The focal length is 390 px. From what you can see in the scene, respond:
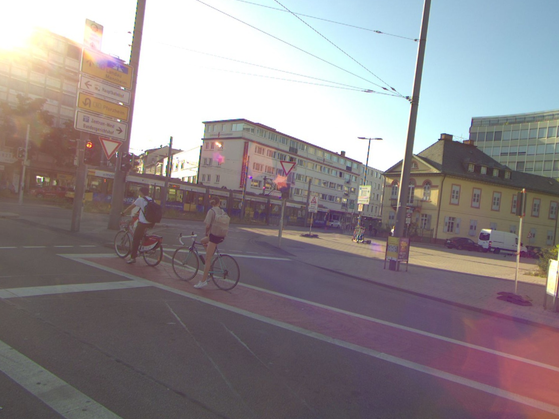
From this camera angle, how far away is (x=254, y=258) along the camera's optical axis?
539 inches

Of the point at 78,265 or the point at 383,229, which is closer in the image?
the point at 78,265

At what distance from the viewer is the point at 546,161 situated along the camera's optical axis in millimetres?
73444

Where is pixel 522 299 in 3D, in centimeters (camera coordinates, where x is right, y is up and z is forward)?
(642, -230, 976)

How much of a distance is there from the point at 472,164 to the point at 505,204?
23.9 feet

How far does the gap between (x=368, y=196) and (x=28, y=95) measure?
1700 inches

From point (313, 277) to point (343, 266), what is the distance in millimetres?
3595

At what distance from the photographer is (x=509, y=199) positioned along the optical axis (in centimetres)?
5204

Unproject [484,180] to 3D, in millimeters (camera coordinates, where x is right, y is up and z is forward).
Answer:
(27439, 3724, 50201)

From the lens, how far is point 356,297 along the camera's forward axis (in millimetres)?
8801

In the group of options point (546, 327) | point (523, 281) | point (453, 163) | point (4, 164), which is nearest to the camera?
point (546, 327)

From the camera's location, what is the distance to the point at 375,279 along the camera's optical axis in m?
11.9

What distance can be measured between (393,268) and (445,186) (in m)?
39.1

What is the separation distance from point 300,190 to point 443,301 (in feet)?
230

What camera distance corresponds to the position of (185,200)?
42161 millimetres

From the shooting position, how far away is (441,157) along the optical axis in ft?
172

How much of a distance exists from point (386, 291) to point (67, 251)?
815 cm

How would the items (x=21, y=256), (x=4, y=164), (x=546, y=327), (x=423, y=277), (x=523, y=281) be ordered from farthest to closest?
1. (x=4, y=164)
2. (x=523, y=281)
3. (x=423, y=277)
4. (x=21, y=256)
5. (x=546, y=327)

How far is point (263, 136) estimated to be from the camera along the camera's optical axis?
7032 cm

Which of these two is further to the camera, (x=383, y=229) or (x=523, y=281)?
(x=383, y=229)

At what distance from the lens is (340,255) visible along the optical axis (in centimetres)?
1912

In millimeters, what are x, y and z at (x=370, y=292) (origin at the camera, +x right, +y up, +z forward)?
(2349, -2030, 9770)

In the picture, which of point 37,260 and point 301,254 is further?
point 301,254
